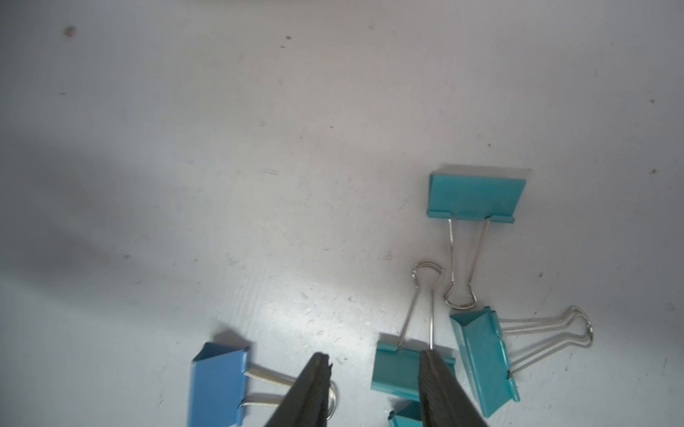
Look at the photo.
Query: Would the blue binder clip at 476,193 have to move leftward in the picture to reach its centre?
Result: Yes
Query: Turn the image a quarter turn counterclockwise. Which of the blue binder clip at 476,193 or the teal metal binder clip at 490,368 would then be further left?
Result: The blue binder clip
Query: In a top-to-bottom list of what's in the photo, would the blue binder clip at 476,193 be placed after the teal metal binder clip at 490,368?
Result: No
